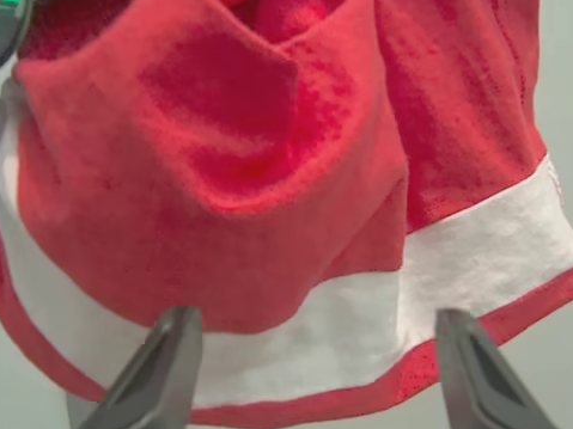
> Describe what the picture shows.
A red piece of fabric with a white band and a red edge hangs in folds against a pale grey background, with two dark, blurry gripper fingers at the bottom and part of a dark object with a green spot in the top left corner.
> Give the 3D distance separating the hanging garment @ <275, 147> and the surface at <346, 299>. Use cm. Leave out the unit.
5.1
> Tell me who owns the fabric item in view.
I can't tell who owns it from the photo.
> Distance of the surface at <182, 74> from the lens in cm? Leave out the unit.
12.5
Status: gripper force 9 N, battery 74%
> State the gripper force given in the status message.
9 N
